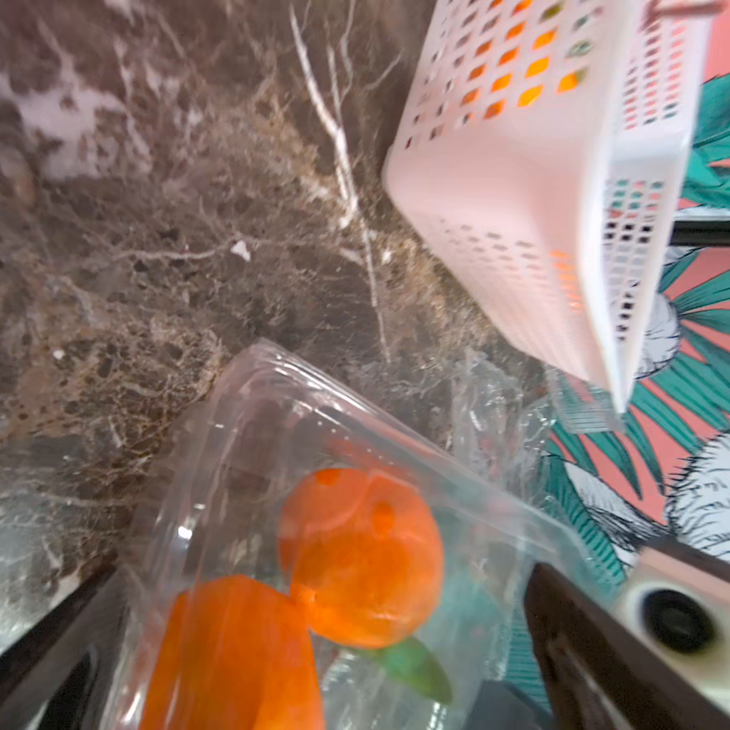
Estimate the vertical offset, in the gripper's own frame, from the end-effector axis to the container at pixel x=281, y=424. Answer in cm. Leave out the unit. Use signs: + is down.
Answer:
2.5
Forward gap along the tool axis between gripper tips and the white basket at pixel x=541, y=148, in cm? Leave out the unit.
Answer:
8.6
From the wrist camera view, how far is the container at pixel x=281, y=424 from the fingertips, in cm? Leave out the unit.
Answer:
9.9
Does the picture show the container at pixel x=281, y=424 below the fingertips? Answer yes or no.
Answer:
no
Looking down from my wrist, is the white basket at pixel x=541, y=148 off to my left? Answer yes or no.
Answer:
no
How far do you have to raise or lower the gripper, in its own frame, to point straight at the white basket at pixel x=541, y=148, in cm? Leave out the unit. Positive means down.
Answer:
-8.4
